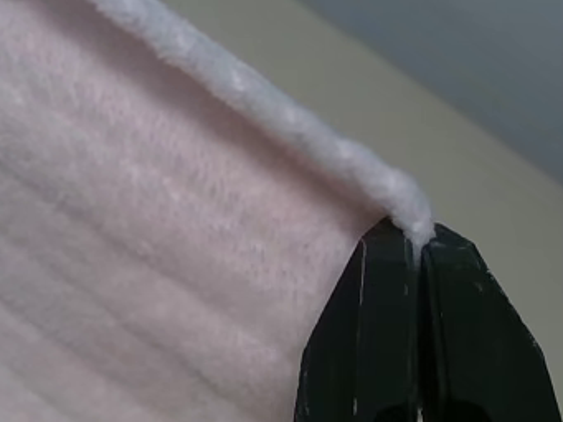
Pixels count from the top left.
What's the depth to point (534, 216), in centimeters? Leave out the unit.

73.7

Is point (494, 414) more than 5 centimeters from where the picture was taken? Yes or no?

yes

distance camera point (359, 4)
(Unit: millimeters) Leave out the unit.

1174

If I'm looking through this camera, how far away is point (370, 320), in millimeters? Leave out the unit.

92

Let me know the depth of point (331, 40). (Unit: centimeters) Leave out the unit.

84.1

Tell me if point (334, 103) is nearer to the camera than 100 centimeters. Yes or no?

yes

